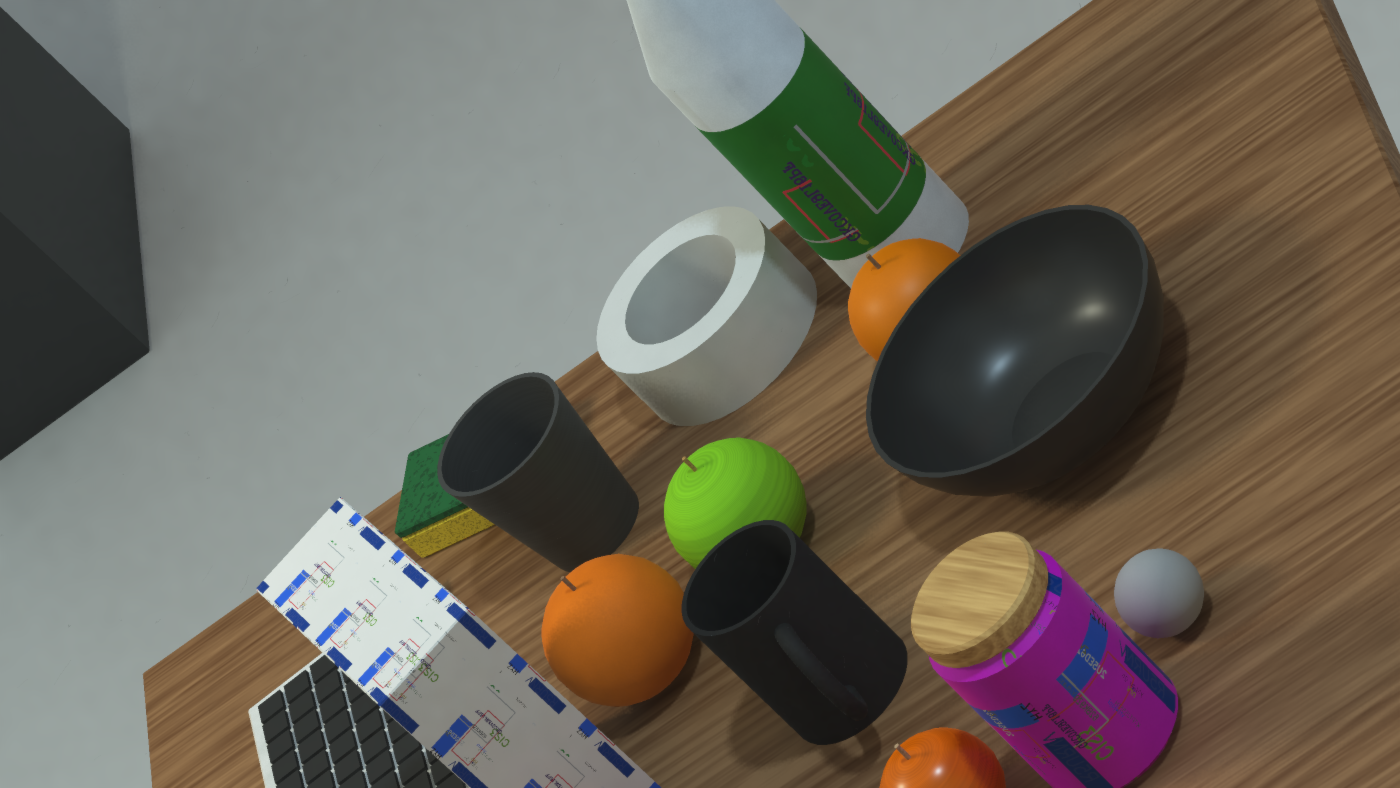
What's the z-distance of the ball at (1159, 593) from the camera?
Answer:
about 2.60 m
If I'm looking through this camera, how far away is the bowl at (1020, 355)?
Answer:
about 2.84 m
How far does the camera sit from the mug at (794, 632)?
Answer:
about 2.69 m
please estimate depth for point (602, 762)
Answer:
about 2.70 m
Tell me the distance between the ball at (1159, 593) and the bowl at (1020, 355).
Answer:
about 0.27 m
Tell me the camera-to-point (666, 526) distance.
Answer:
about 2.87 m
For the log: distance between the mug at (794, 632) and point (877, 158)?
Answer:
about 0.33 m
